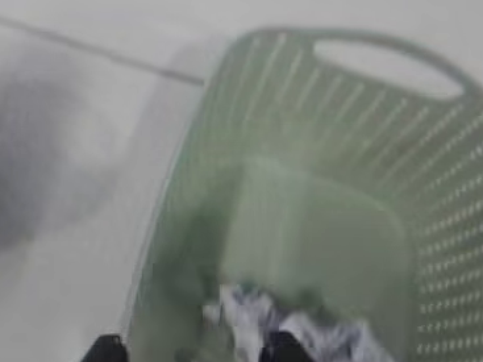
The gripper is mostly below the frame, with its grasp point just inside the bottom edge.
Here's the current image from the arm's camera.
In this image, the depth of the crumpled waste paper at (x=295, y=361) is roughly 10.3 cm.
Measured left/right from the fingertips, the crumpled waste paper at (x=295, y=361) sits 1.6 cm right.
